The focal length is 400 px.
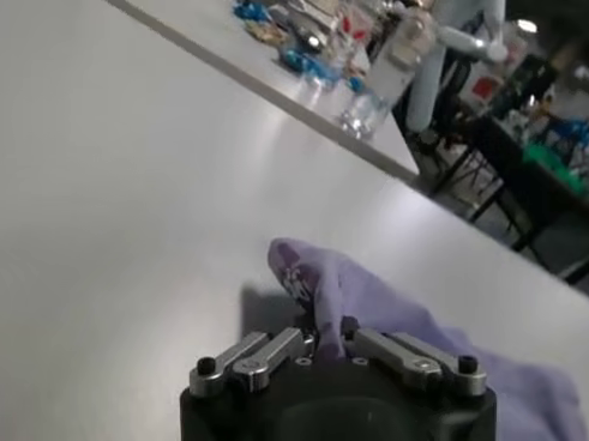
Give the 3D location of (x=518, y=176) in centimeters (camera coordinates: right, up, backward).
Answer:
(139.8, 27.2, -243.2)

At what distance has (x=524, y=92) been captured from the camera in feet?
17.282

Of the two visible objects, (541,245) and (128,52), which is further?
(541,245)

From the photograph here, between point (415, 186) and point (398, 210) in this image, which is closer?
point (398, 210)

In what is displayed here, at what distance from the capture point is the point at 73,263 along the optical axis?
0.712 ft

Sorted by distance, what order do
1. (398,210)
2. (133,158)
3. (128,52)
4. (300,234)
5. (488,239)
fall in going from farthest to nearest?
(488,239), (398,210), (128,52), (300,234), (133,158)

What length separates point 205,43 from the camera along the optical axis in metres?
0.611

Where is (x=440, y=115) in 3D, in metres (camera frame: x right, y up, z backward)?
(1.360, 0.972, -3.654)

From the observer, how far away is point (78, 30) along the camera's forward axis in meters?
0.422

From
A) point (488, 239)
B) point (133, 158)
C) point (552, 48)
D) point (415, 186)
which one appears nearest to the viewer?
point (133, 158)

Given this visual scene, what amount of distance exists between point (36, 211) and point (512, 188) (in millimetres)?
2706

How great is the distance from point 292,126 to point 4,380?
1.427ft

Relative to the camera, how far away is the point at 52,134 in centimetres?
28.4

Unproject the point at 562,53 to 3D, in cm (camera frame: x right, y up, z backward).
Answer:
(395.5, 246.8, -576.3)

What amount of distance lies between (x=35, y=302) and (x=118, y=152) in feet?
0.487

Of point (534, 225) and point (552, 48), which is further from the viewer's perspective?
point (552, 48)

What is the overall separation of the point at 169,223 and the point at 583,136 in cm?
697.4

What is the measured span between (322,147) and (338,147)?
0.042 meters

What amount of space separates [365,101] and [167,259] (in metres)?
0.504

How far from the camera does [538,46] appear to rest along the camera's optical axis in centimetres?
578.9

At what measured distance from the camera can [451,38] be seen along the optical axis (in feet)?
5.952

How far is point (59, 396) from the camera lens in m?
0.167

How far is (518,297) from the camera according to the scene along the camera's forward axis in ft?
1.643
